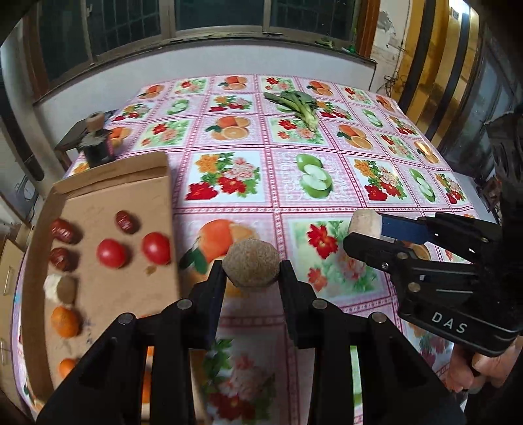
(1) Tell me how wide the round brown fruit near (251, 266) is.
A) 0.3 cm
B) 0.7 cm
C) 3.1 cm
D) 1.4 cm
Solution: C)
(2) Which one's nearer, the leafy green vegetable near (299, 105) or the round brown fruit near (251, 266)?
A) the leafy green vegetable
B) the round brown fruit
Solution: B)
(3) Give me the range from the camera to the cardboard tray near (108, 196).
A) 22.6 cm
B) 14.5 cm
Solution: A)
(4) Looking at this photo, what's the depth of the cork lid near (95, 122)?
A) 41.9 cm
B) 21.5 cm
Solution: B)
